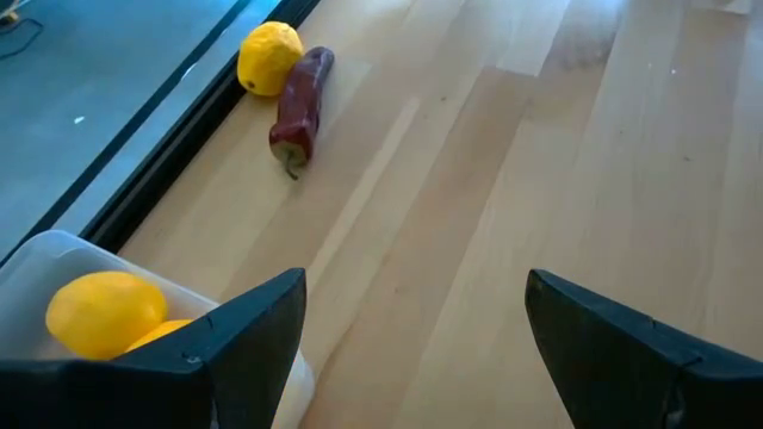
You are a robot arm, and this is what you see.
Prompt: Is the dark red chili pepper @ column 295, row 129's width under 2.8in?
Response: Yes

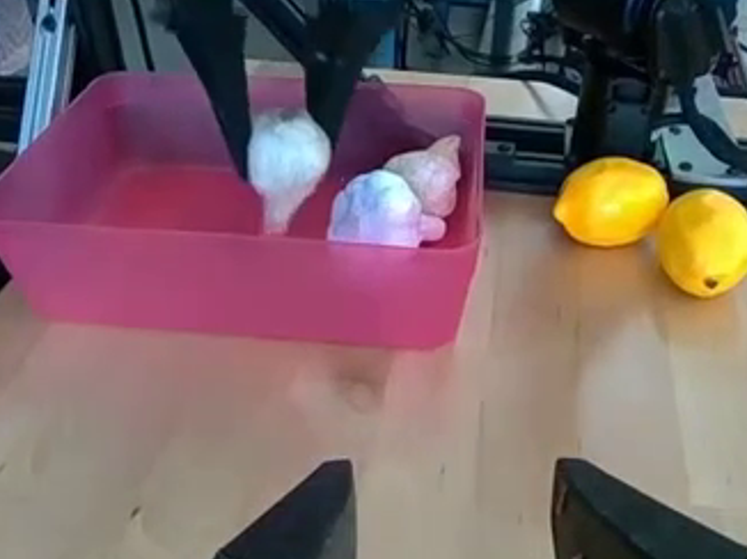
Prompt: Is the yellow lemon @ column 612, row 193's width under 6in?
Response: Yes

